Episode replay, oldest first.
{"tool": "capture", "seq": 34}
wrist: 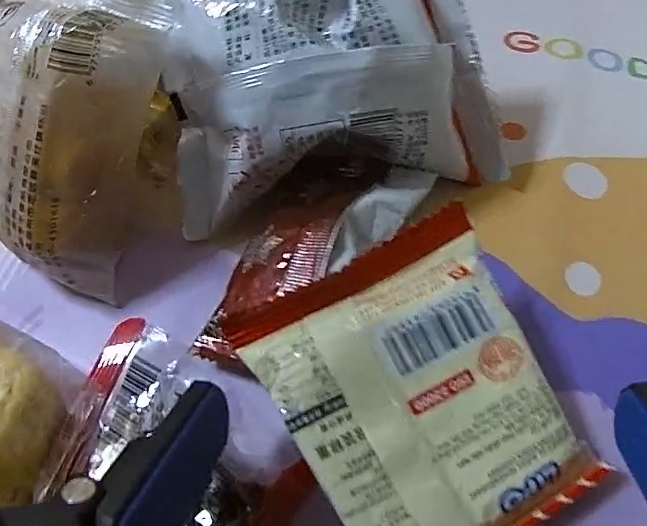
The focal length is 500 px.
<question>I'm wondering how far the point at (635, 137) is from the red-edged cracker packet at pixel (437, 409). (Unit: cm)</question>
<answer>15.3 cm</answer>
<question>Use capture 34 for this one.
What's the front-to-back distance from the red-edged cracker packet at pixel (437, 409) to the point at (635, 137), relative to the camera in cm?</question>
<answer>6.7 cm</answer>
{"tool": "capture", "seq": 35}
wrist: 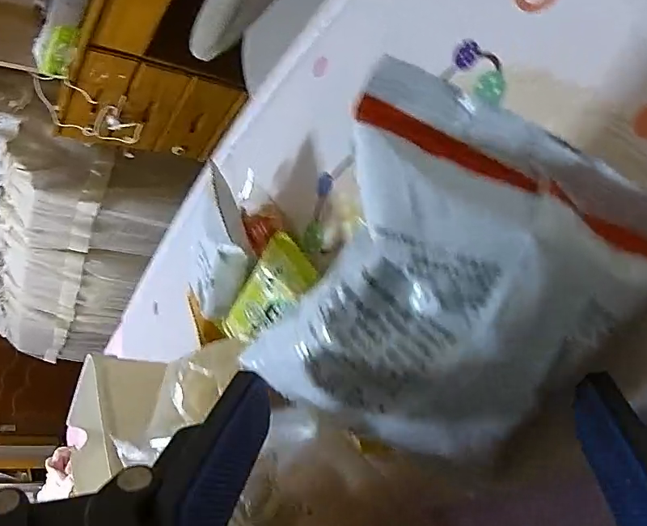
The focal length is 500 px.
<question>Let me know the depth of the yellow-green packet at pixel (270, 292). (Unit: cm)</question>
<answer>22.6 cm</answer>
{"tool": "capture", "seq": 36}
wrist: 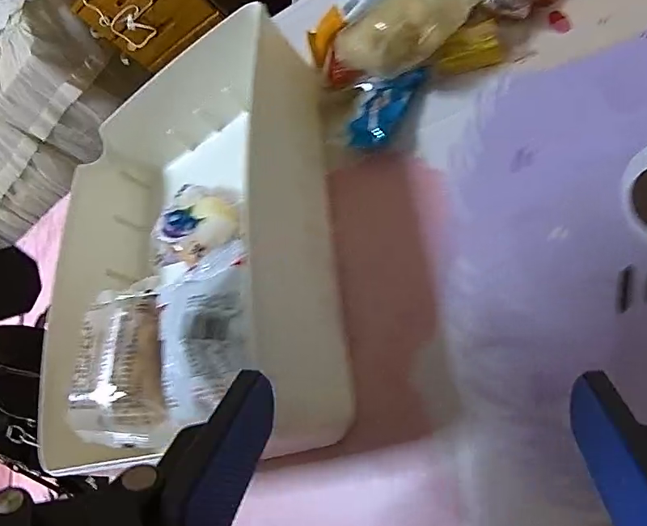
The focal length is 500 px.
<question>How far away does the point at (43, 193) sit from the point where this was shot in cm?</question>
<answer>170.2 cm</answer>
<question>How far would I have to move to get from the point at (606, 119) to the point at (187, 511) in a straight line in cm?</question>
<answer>26.7 cm</answer>
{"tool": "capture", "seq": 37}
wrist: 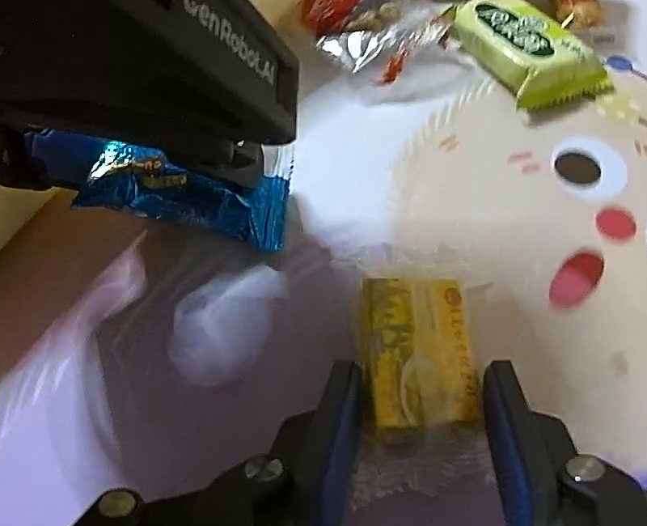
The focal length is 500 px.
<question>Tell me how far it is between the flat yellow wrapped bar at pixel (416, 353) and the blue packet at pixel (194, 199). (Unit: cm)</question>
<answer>8.2 cm</answer>
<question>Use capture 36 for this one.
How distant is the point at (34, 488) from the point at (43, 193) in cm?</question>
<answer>130.6 cm</answer>
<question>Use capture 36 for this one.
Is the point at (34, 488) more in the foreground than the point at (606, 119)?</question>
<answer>no</answer>
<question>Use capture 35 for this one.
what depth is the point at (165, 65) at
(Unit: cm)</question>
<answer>117.1 cm</answer>
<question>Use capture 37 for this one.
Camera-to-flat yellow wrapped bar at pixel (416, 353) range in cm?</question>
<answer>12.7 cm</answer>
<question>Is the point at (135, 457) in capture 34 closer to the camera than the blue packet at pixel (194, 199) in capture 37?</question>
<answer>yes</answer>
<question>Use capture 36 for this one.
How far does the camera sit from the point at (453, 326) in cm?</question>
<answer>24.8 cm</answer>
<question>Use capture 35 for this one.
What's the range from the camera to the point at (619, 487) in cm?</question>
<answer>7.6 cm</answer>
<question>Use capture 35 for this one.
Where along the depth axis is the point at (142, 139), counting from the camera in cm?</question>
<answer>136.5 cm</answer>
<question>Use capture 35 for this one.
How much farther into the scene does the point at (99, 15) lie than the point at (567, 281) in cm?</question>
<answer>88.2 cm</answer>
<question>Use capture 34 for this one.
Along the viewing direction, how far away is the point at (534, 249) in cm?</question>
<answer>15.7 cm</answer>
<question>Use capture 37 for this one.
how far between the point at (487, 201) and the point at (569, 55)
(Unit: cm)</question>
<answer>7.6 cm</answer>
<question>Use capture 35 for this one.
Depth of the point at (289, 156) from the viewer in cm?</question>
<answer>27.4 cm</answer>
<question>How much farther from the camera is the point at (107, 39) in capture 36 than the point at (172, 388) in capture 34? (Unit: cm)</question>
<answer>125.8 cm</answer>
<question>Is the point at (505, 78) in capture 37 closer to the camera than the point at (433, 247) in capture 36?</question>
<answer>yes</answer>
